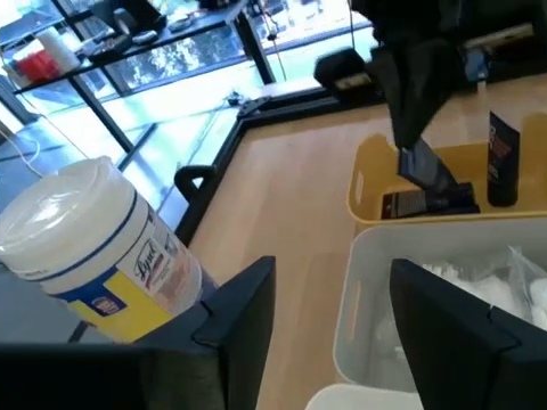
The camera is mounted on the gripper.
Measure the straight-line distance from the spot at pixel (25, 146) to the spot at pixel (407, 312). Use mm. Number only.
5032
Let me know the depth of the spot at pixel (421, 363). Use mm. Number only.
82
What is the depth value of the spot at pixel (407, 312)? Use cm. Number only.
8.9
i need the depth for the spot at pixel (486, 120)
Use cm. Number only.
48.8
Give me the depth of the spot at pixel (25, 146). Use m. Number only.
4.241
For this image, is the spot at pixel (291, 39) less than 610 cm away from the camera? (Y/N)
Y
